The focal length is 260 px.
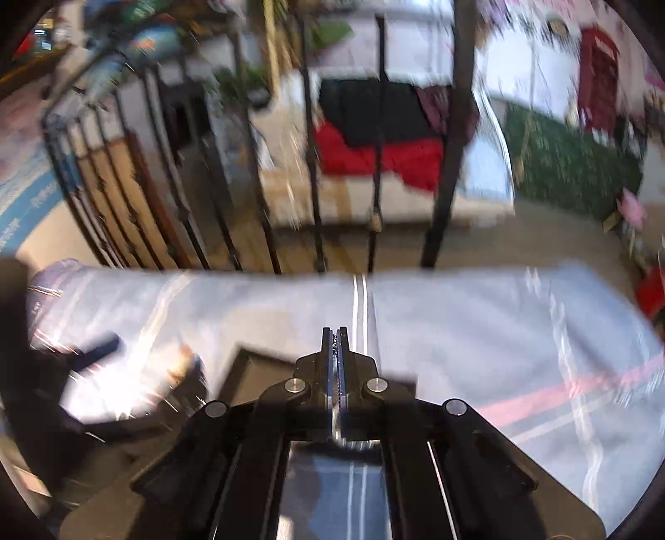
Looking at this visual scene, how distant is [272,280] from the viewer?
379 millimetres

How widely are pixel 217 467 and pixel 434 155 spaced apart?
1.070 m

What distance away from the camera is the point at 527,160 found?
1.316 meters

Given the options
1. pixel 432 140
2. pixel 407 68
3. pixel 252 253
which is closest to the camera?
pixel 432 140

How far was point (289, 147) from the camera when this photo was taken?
1042 mm

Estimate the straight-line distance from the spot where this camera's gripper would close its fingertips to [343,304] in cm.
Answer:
20.8

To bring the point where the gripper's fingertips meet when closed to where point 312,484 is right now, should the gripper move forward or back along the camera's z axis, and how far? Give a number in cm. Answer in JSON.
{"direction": "forward", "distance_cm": 5.4}

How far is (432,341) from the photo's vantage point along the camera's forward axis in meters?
0.281

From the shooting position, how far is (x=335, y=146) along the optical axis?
916 millimetres

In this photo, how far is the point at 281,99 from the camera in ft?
3.509

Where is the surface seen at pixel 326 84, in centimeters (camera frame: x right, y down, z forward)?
(-2.1, -80.7, 90.7)

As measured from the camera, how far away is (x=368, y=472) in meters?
0.191

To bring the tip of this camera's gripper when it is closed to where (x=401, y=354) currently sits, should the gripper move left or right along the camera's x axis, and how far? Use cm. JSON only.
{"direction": "right", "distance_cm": 7.9}

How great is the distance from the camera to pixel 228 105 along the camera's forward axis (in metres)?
1.417

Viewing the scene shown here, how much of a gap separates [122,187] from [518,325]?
0.916 metres

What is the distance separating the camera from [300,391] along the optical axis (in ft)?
0.256

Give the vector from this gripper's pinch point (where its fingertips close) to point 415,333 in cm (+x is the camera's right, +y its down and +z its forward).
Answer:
(10.1, 4.2, 16.1)

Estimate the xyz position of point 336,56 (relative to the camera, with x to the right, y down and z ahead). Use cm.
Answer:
(3.6, -161.2, 144.5)

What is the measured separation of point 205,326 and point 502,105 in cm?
201.1

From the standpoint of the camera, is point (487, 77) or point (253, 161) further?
point (487, 77)

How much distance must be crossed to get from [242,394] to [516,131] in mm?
2001

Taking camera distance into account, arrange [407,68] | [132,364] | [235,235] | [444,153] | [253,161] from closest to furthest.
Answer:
[132,364]
[444,153]
[253,161]
[235,235]
[407,68]

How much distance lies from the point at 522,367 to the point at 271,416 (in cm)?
31.7

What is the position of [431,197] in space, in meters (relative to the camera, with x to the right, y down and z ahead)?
(0.366, -0.262, 0.867)

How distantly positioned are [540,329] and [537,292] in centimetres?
6.4

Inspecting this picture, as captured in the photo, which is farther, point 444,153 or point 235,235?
point 235,235
